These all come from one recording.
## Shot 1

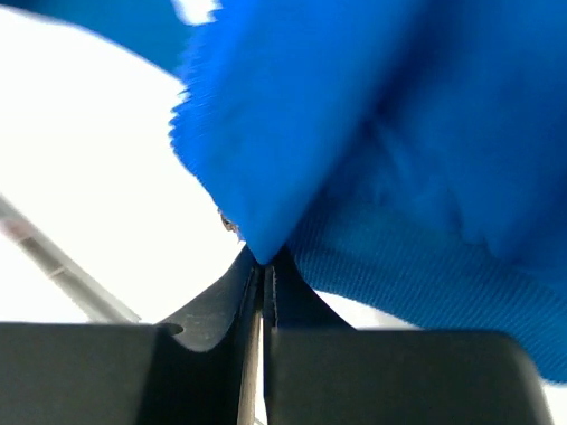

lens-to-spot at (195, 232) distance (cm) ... 24.9
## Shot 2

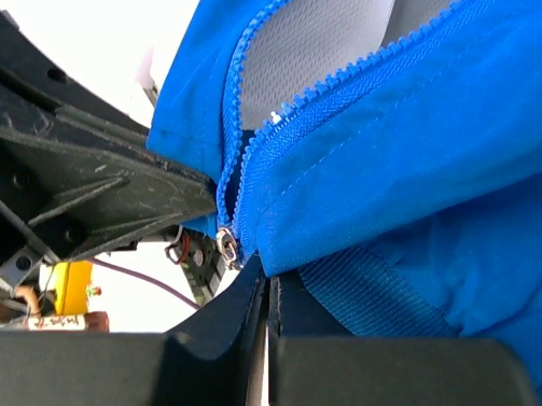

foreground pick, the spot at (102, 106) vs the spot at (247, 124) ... spot at (247, 124)
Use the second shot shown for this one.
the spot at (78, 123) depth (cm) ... 16.7
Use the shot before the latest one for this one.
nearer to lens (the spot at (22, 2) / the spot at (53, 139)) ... spot at (22, 2)
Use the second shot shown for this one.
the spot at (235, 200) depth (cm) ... 14.5
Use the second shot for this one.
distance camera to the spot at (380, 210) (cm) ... 10.3
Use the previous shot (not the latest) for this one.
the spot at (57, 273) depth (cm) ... 35.3
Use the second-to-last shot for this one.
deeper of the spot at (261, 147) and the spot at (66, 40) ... spot at (66, 40)
